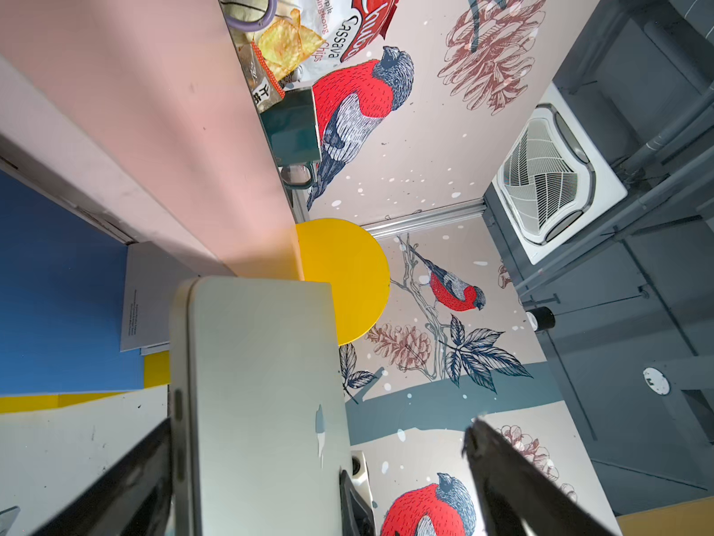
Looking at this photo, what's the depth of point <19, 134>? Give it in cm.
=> It's about 4.7 cm away.
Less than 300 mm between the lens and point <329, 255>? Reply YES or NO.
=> NO
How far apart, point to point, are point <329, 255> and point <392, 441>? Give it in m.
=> I'd say 0.495 m.
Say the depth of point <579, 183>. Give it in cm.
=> Estimated at 204.5 cm.
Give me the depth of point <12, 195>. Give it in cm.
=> Roughly 27.2 cm.
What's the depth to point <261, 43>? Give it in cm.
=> The depth is 28.3 cm.
